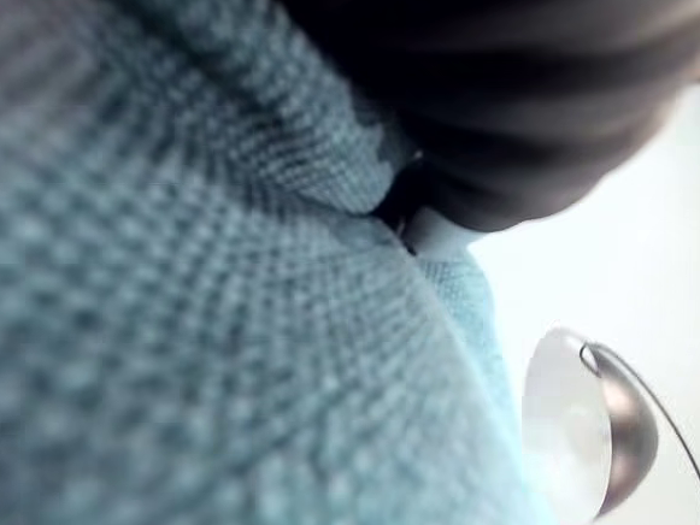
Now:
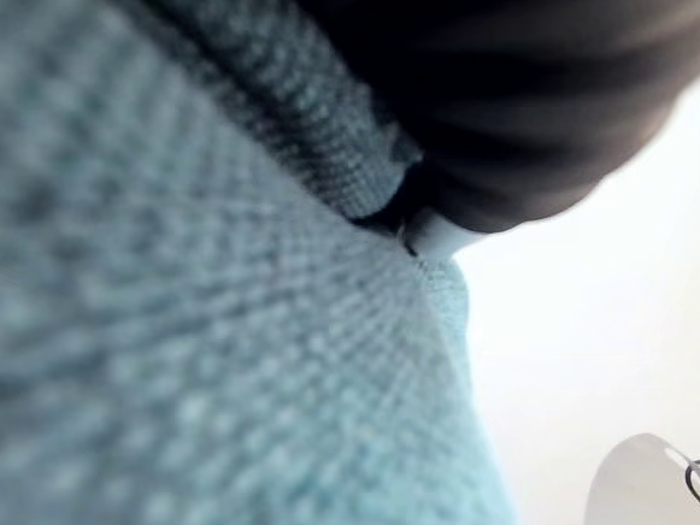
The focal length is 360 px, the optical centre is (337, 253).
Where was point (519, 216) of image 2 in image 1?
on the gripper
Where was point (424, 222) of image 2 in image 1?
on the gripper
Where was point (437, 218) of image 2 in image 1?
on the gripper
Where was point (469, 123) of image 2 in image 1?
on the gripper
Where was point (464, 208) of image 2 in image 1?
on the gripper
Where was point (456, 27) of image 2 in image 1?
on the gripper
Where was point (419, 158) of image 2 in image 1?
on the gripper
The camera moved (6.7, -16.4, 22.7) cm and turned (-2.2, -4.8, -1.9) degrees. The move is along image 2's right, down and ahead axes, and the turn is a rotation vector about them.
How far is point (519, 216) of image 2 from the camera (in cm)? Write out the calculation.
Same point in image 1: it moves with the camera, so can't triangulate
Estimated depth: about 6.4 cm
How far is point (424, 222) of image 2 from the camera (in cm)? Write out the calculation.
Same point in image 1: it moves with the camera, so can't triangulate
Estimated depth: about 7.9 cm
